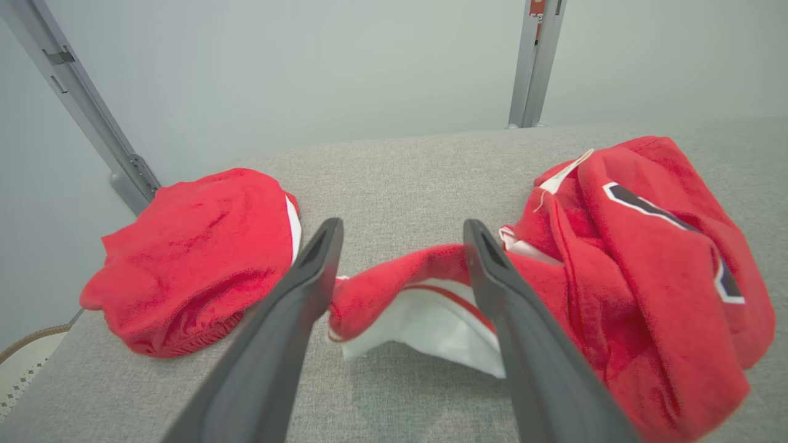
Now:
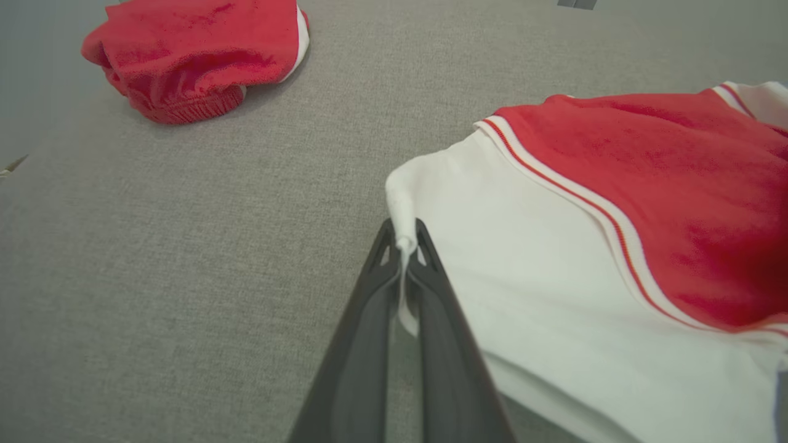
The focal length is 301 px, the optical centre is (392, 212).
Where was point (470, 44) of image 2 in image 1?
[450, 202]
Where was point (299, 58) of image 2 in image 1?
[294, 255]
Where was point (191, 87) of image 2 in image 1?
[192, 323]
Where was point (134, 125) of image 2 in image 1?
[135, 360]
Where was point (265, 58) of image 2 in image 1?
[262, 271]
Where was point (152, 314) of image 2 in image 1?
out of view
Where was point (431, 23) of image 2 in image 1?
[409, 183]
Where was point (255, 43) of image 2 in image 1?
[252, 257]
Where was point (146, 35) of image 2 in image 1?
[145, 280]
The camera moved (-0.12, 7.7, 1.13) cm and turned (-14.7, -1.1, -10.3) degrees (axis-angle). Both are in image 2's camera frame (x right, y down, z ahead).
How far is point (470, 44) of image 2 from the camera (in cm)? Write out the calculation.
Same point in image 1: (450, 202)
Lens distortion: small
Corrected for the turn = (450, 202) rotated by (14.7, 1.1, 10.3) degrees = (466, 134)
Parallax in y = 134 - 44 = 90 px
Pixels from centre = 134 - 212 = -78 px
Depth = (focal length × move down - pixels from centre × move ahead) / parallax = (301 × 7.7 - (-78) × 1.13) / 90 = (2317.7 - (-88.14)) / 90 = 2405.84 / 90 = 26.7 cm
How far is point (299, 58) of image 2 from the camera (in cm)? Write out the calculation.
Same point in image 1: (294, 255)
Lens distortion: small
Corrected for the turn = (294, 255) rotated by (14.7, 1.1, 10.3) degrees = (301, 160)
Parallax in y = 160 - 58 = 102 px
Pixels from centre = 160 - 212 = -52 px
Depth = (focal length × move down - pixels from centre × move ahead) / parallax = (301 × 7.7 - (-52) × 1.13) / 102 = (2317.7 - (-58.76)) / 102 = 2376.46 / 102 = 23.3 cm
